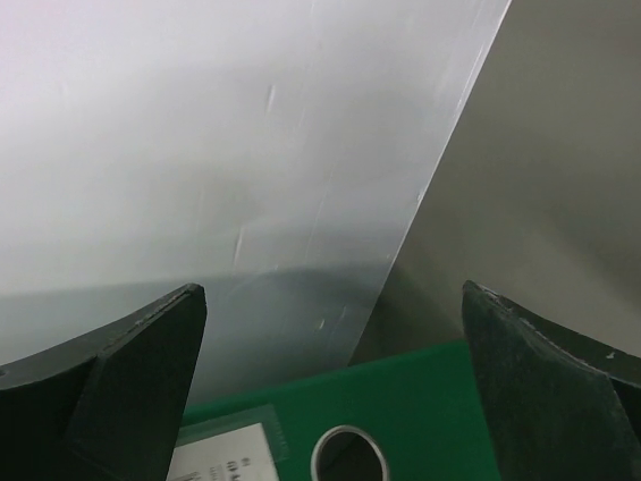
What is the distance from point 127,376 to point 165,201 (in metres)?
0.090

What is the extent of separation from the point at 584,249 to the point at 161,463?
15.7 centimetres

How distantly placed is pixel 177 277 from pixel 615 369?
167mm

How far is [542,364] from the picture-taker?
0.091m

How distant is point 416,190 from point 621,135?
0.098m

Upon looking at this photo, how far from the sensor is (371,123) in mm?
194

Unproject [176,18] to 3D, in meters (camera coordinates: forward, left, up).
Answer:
(0.136, 0.045, 0.069)

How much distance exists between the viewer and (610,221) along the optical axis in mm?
154

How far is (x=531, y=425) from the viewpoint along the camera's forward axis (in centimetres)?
9.6

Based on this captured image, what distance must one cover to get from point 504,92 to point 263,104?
10.4 cm

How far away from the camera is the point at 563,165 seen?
168mm

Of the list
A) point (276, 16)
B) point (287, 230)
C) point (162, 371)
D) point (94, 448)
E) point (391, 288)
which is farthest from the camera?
point (391, 288)

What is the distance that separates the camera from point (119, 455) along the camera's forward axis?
92 mm

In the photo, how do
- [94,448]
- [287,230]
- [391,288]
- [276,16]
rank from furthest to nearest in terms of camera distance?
[391,288] → [287,230] → [276,16] → [94,448]

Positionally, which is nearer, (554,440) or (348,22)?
(554,440)

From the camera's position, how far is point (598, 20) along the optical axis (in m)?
0.154

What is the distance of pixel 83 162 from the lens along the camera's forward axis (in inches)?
5.90

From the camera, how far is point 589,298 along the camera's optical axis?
0.162 m

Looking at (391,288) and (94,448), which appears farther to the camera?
(391,288)

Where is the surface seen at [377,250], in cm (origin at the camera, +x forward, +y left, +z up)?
(24.8, -3.2, -0.5)

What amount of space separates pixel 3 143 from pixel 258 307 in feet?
0.440

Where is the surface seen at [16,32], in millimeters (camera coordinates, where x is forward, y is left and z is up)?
(121, 83, 57)

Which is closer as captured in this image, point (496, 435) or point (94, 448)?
point (94, 448)
